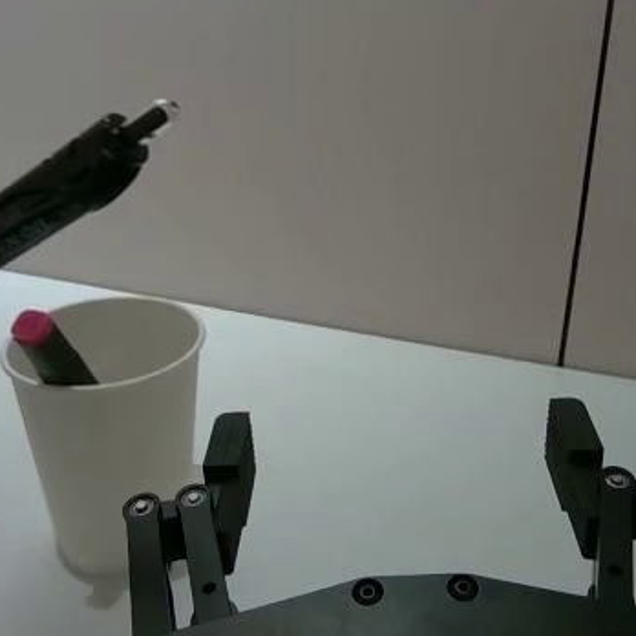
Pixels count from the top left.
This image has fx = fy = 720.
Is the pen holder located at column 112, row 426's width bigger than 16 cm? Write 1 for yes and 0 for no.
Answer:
0
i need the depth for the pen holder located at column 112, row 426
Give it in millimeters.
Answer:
The camera is 302 mm from the pen holder located at column 112, row 426.
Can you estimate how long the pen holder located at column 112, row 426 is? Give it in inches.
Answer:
About 5.3 in.
